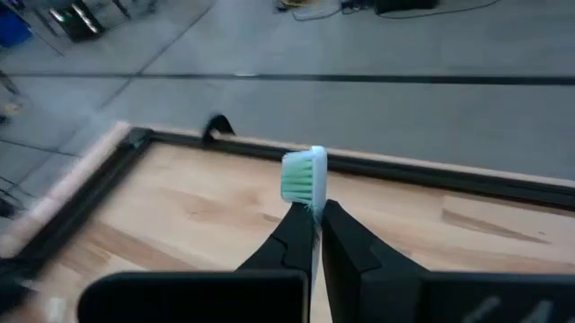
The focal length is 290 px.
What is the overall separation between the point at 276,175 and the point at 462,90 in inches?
66.08

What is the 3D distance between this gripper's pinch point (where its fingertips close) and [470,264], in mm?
298

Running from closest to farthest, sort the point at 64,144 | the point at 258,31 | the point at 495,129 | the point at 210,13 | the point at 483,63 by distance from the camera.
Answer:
the point at 495,129
the point at 483,63
the point at 64,144
the point at 258,31
the point at 210,13

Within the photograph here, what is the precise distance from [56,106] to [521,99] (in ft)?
12.921

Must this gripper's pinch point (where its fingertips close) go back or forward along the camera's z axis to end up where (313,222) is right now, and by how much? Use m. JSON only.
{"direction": "back", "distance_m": 0.022}

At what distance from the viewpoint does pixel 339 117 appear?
5.979 ft

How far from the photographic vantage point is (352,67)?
2.142 m

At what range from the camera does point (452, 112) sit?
63.58 inches

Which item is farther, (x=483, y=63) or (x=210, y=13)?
(x=210, y=13)

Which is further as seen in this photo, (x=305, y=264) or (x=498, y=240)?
(x=498, y=240)

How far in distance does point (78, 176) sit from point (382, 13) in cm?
268.7

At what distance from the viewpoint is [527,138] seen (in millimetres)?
1383

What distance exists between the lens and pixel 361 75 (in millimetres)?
2046

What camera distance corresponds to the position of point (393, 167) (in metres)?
0.409

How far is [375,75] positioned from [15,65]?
196.97 inches

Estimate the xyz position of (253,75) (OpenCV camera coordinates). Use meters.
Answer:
(-0.281, -0.720, 2.420)

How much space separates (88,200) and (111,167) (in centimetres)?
7.8

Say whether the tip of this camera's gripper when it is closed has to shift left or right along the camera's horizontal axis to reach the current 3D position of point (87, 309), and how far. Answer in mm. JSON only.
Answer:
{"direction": "left", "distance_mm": 35}

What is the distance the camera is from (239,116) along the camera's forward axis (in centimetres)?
210.5

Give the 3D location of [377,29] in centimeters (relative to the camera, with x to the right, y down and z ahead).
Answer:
(74.6, -110.5, 240.5)

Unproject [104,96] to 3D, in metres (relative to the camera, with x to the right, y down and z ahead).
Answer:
(-1.808, -0.654, 2.865)

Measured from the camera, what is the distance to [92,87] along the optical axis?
120.95 inches

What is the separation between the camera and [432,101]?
1706mm

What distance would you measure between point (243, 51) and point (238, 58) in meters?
0.123

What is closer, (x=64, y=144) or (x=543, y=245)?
(x=543, y=245)

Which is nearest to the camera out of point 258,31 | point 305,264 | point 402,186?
point 305,264

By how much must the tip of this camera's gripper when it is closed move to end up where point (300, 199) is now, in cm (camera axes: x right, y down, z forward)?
(-0.6, -0.5, -0.6)
